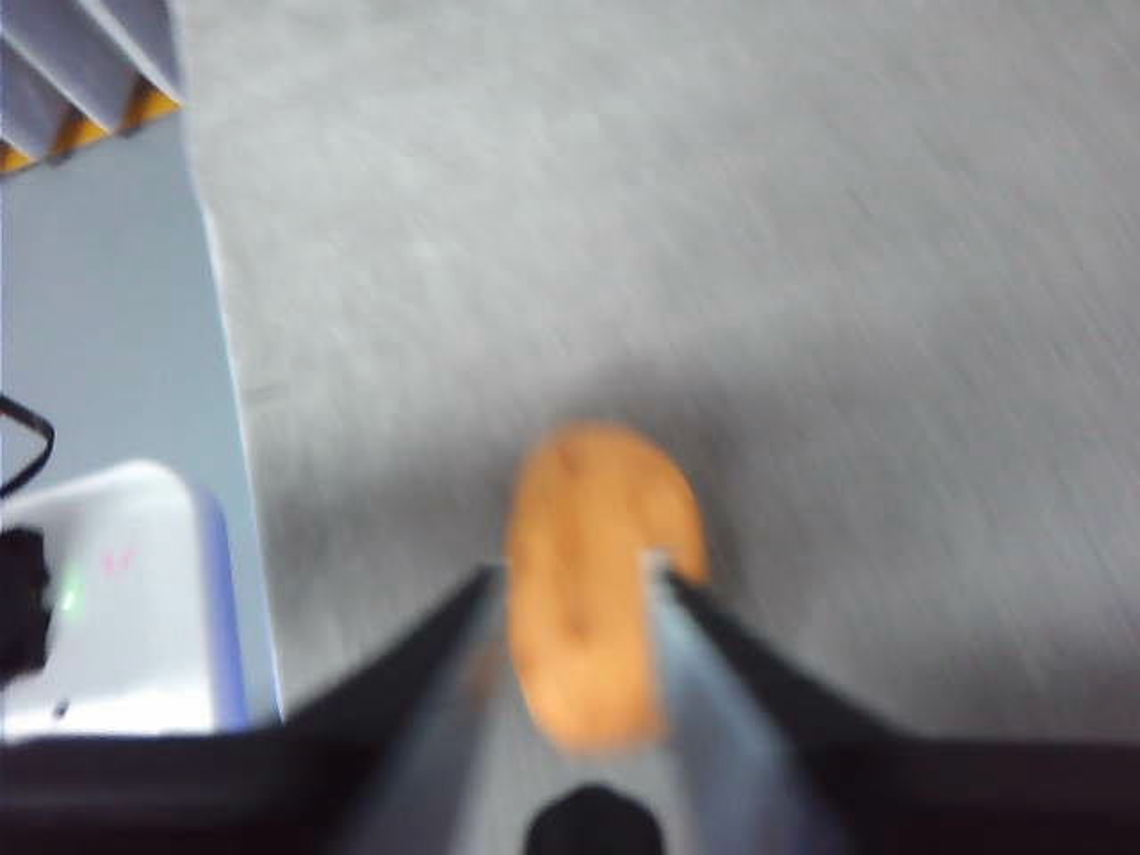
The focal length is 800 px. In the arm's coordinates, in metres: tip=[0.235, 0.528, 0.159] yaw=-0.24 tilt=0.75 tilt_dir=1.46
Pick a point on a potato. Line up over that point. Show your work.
Potato: at (599, 581)
Spot straight below the gripper: (620, 642)
Offset right in the picture ≈ -0.006 m
Offset up in the picture ≈ 0.016 m
Picture right, in the arm's axes = (cos(yaw), sin(yaw)) = (cos(-0.24), sin(-0.24)) = (0.971, -0.238)
Picture up, in the arm's axes = (-sin(yaw), cos(yaw)) = (0.238, 0.971)
Move = offset right * picture right + offset up * picture up = -0.006 * (0.971, -0.238) + 0.016 * (0.238, 0.971) = (-0.002, 0.017) m
Goal = tip + move = (0.235, 0.528) + (-0.002, 0.017) = (0.233, 0.545) m
Length of the move = sqrt((-0.002)^2 + 0.017^2) = 0.017 m
Lined up already (within 0.02 m)? 0.017 < 0.02, so yes
